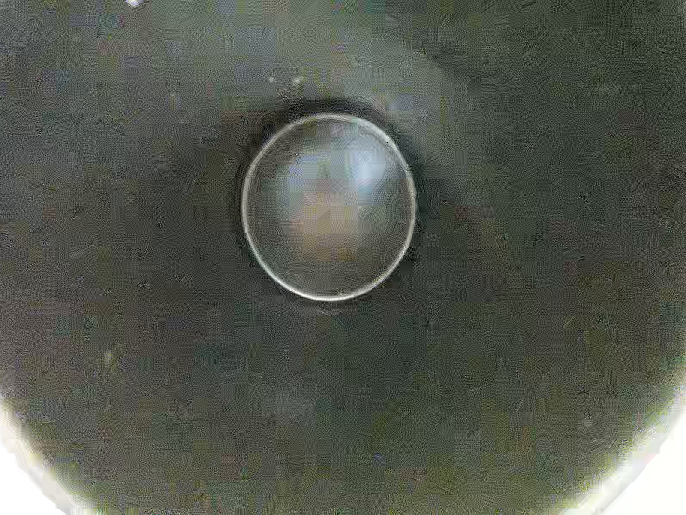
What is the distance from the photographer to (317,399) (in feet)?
0.26

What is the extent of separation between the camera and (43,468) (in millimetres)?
34

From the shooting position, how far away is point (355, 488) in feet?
0.20

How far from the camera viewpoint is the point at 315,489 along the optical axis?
0.217 ft

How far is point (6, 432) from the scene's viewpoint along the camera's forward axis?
0.03 meters
